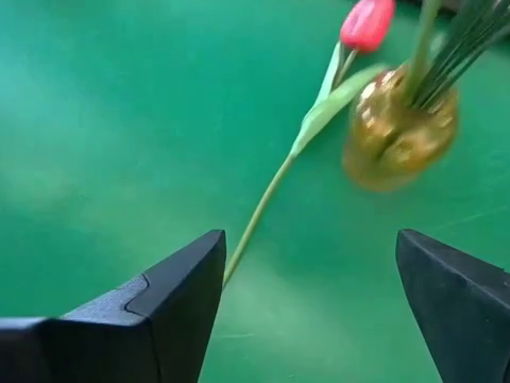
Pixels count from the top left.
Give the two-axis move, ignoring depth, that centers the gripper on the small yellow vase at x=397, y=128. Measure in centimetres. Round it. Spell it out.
Right: five centimetres / up: two centimetres

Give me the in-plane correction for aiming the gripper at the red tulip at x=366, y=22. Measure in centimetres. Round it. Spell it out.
Right: five centimetres / up: eight centimetres

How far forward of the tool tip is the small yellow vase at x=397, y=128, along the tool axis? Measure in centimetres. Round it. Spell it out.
Nine centimetres

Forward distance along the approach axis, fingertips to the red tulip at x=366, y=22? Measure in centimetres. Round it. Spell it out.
Twenty-one centimetres

